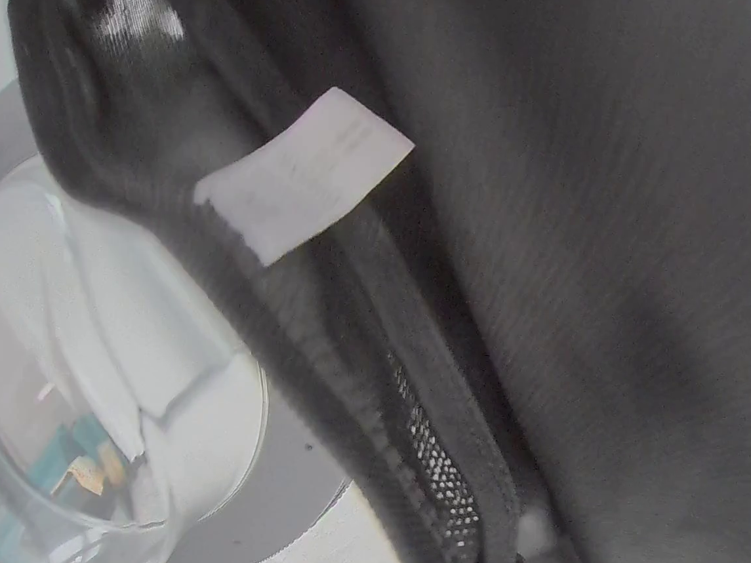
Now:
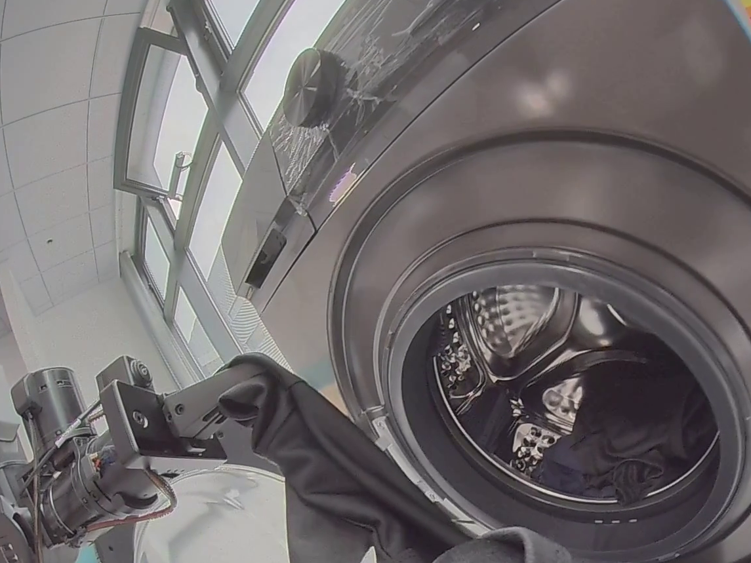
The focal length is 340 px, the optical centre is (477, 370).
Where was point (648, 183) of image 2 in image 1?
out of view
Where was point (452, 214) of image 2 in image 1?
out of view
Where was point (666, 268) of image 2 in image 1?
out of view
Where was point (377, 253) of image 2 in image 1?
out of view
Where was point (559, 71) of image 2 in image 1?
out of view
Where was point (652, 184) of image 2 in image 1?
out of view
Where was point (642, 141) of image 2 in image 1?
out of view
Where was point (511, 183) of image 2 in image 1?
out of view
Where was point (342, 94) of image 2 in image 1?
out of view
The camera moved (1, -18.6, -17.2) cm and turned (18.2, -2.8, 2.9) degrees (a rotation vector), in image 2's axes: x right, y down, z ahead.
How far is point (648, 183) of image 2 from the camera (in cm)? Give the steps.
In image 1: out of view, so can't triangulate
Depth ≈ 14.5 cm
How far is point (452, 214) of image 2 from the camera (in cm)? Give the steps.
In image 1: out of view, so can't triangulate
Depth ≈ 21.0 cm
